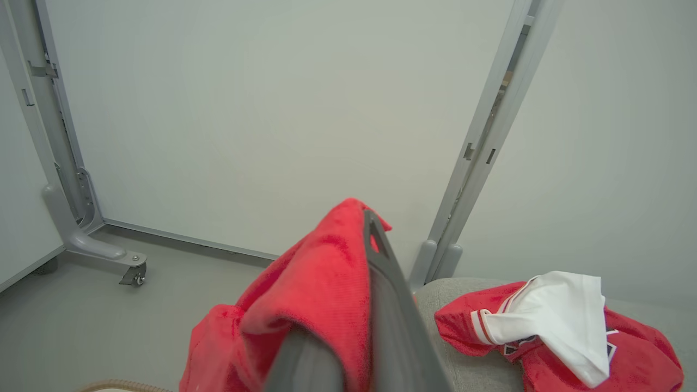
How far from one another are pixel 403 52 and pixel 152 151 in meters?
0.66

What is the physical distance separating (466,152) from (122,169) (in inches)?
35.68

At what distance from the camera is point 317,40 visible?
526 mm

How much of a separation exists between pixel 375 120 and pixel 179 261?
73.2 centimetres

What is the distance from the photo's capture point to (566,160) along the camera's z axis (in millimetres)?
577

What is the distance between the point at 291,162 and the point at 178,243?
0.55 m

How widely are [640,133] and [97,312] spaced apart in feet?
4.33

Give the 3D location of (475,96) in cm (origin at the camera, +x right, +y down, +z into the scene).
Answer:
(26.2, -24.9, 54.6)

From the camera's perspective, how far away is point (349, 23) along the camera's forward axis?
50.6cm

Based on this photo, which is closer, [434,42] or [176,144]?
[434,42]

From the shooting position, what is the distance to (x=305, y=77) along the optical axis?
0.56 meters

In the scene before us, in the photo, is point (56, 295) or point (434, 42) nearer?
point (434, 42)

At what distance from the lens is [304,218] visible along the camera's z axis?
2.386 feet

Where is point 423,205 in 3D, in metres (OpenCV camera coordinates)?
(0.187, -0.027, 0.673)

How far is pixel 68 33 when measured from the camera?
0.56 meters

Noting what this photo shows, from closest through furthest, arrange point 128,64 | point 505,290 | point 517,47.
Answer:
point 505,290 < point 517,47 < point 128,64

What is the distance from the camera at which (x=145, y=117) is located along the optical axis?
638mm

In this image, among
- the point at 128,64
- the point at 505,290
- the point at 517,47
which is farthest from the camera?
the point at 128,64

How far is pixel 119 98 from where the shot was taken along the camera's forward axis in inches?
24.54

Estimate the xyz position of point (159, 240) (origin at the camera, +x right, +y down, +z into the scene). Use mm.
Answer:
(-651, 83, 890)

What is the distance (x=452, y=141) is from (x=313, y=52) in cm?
35.2

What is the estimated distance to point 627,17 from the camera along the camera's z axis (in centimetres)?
43.8

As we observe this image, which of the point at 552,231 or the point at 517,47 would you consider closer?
the point at 517,47
